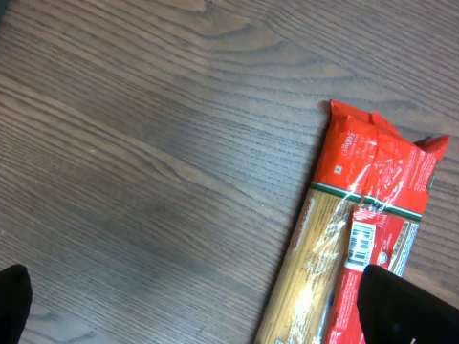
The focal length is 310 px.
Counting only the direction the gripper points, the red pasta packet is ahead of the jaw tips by 0.12 m.
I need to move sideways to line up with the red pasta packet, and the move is 0.14 m to the right.
